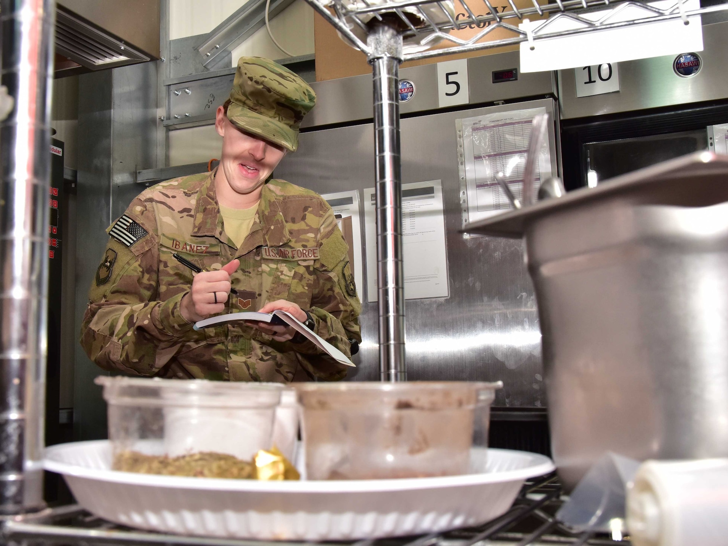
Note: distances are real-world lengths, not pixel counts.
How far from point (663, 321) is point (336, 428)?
22 centimetres

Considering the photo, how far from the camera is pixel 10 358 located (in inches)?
16.8

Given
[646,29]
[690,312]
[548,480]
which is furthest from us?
[646,29]

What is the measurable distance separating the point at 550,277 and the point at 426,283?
158cm

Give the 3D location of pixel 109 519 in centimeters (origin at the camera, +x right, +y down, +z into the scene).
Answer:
(-16, 16, 45)

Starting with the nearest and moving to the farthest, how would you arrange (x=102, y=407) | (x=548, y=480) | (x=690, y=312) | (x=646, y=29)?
1. (x=690, y=312)
2. (x=548, y=480)
3. (x=646, y=29)
4. (x=102, y=407)

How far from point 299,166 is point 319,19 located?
49 centimetres

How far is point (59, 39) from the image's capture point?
1.75 m

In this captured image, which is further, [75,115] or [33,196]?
[75,115]

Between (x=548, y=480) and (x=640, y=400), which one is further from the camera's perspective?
(x=548, y=480)

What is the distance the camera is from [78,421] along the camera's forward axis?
2.48 metres

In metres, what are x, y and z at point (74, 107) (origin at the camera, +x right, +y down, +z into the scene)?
(-1.13, -0.65, 2.72)

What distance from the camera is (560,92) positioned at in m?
1.99

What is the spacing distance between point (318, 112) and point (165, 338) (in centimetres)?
101

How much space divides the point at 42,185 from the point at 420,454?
0.30 meters

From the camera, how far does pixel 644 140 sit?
6.51ft

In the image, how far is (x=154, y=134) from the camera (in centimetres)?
278

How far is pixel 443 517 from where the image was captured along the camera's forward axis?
16.8 inches

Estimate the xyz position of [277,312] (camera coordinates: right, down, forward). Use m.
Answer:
(-0.13, 0.06, 1.04)

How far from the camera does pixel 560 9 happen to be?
77 cm

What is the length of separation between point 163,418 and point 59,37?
157 cm

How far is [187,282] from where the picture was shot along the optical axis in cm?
161

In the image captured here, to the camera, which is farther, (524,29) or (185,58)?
(185,58)
